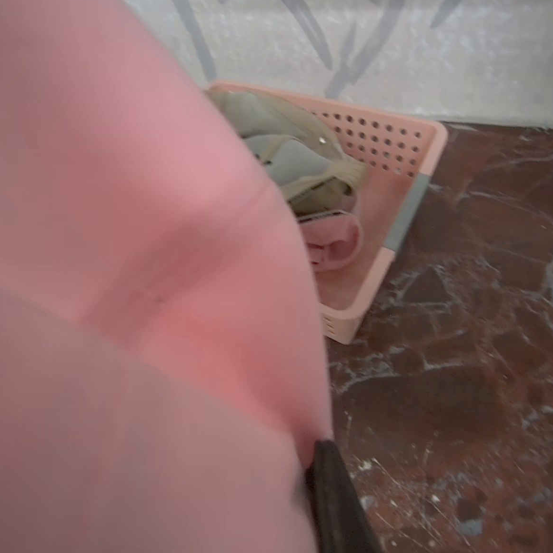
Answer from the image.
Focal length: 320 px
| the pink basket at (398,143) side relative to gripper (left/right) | Right. |
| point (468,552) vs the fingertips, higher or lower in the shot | Lower. |
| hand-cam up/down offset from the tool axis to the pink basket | 4.8 centimeters up. |
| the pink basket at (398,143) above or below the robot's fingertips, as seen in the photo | Above. |
